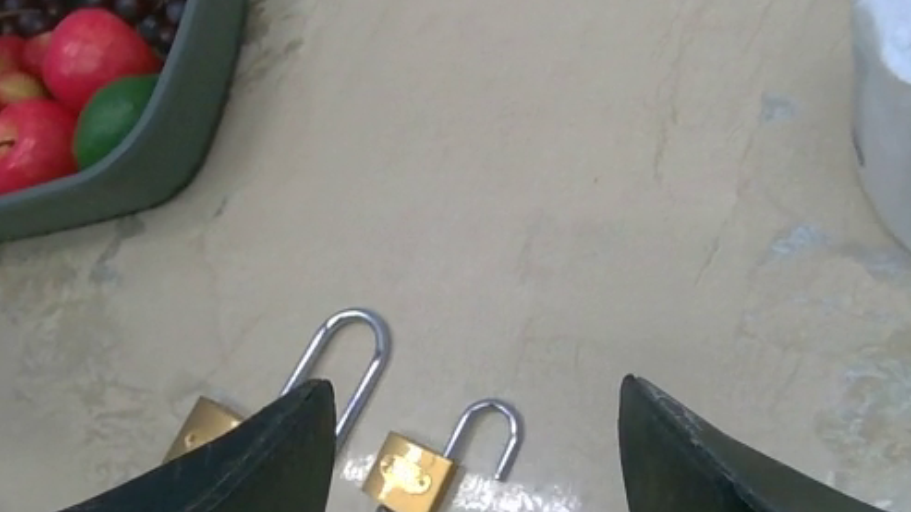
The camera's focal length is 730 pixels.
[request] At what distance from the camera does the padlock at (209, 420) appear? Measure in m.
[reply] About 0.386 m
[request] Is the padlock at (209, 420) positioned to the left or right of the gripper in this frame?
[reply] Left
